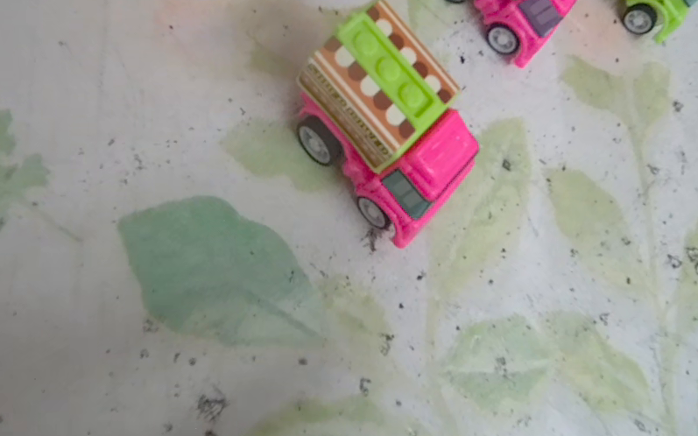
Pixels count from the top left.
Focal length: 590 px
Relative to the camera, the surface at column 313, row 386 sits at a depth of 14.8 cm.
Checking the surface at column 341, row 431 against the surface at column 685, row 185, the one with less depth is the surface at column 341, row 431.
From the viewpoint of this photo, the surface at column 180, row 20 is 14.8 cm away.
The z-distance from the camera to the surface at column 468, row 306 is 16.9 cm.
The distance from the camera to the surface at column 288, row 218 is 15.2 cm.
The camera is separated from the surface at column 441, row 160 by 13.6 cm.
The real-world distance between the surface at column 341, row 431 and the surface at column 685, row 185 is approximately 15.1 cm.
